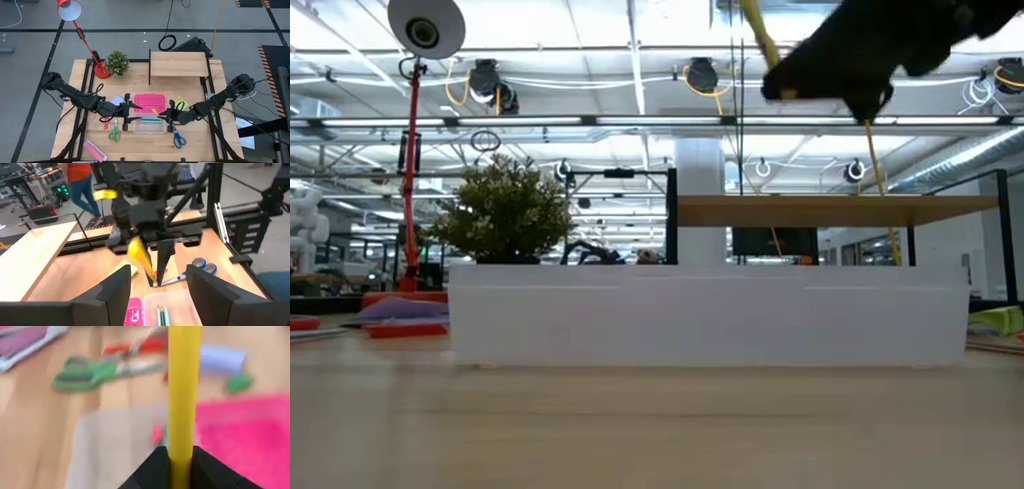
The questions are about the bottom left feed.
Any idea how far point x=196, y=430 is from the yellow pencil at x=183, y=374?
22.7 cm
How much distance separates the camera from the yellow pencil at x=183, y=374?
7.9 cm
So how much further back is point x=247, y=367 than point x=188, y=346, then?
31.9 cm
Give an estimate of the distance between point x=205, y=446 and point x=188, y=346.
22.8 cm
Determine whether point x=205, y=446 or point x=270, y=345 is closer to the camera.
point x=205, y=446
Can you tell if point x=196, y=430 is more than 50 cm away from the camera? Reply YES or NO.
NO
Estimate the distance between the camera and point x=36, y=345.
45.9 cm
